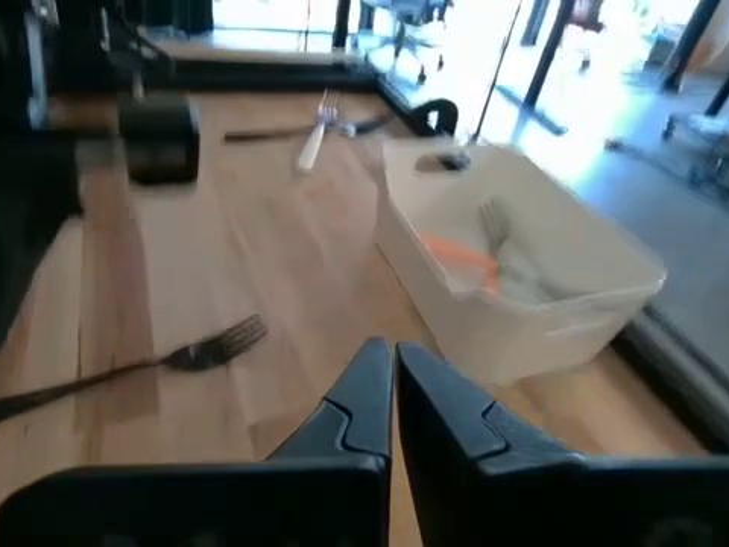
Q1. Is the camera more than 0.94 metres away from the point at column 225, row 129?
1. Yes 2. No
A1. 2

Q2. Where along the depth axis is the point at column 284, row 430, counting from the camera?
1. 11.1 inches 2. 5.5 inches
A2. 1

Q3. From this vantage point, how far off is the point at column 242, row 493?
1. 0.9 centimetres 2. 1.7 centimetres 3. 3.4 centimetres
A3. 3

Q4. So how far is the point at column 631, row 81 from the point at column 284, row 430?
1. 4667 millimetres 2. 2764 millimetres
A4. 1

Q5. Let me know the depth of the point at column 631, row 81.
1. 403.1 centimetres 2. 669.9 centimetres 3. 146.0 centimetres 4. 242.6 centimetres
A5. 1

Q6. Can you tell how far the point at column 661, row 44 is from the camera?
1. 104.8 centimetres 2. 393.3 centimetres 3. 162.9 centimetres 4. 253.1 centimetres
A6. 2

